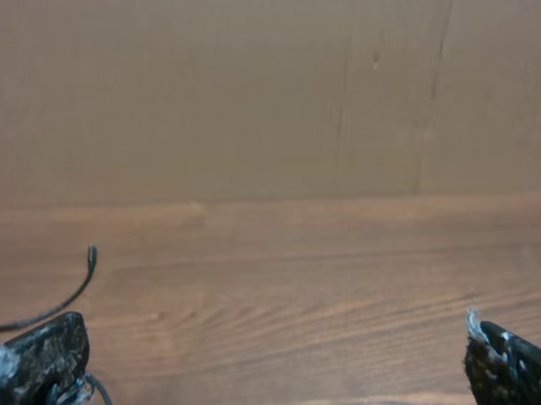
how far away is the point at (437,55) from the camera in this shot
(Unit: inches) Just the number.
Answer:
23
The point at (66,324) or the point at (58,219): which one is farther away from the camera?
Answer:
point at (58,219)
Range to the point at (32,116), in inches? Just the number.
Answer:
23
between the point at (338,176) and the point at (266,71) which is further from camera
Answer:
point at (338,176)
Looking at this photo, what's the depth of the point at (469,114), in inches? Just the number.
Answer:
24
